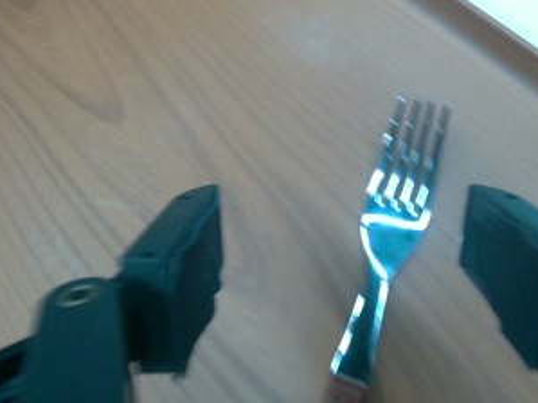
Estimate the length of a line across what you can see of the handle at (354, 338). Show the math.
True size ≈ 1.2 cm
Edge pixels: (342, 336), (376, 343)
Size in pixels = sqrt((376 - 342)^2 + (343 - 336)^2) = 35 px
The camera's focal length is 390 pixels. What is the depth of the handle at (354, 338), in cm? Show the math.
Depth = focal length * true size / size in pixels = 390 * 1.2 / 35 = 13.4 cm
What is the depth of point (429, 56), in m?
0.179
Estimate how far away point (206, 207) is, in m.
0.089
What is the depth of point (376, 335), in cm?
14.4
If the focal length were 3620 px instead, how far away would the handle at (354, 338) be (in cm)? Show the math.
Depth = focal length * true size / size in pixels = 3620 * 1.2 / 35 = 124.1 cm
